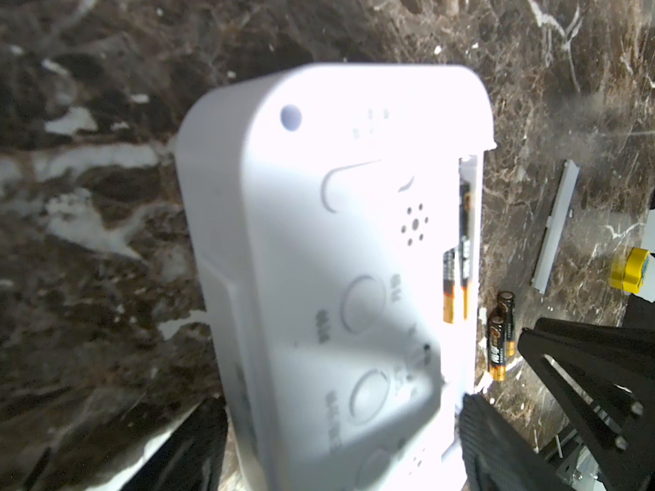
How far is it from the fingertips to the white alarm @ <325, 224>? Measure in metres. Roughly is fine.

I estimate 0.06 m.

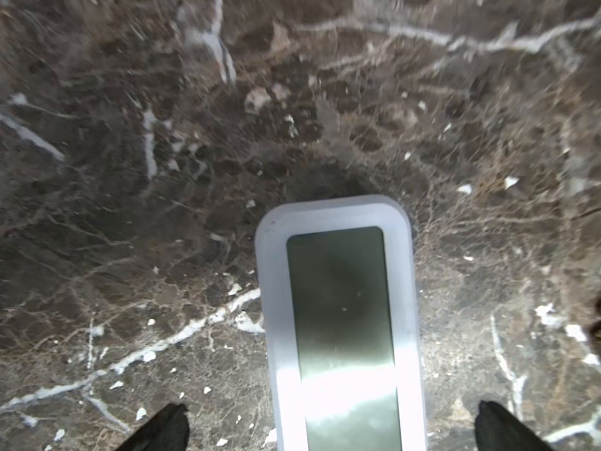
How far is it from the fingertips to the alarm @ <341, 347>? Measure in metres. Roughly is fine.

I estimate 0.05 m.

